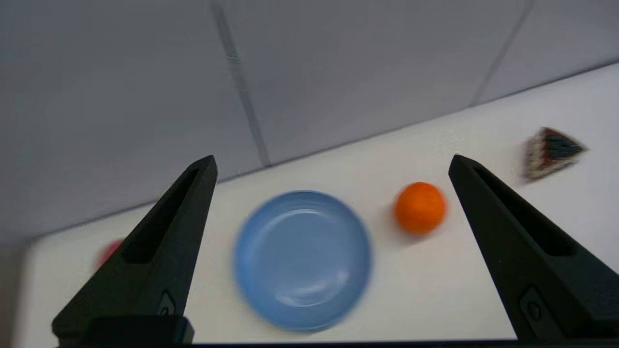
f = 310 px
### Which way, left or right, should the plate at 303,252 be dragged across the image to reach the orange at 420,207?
Right.

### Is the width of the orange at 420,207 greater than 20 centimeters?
No.

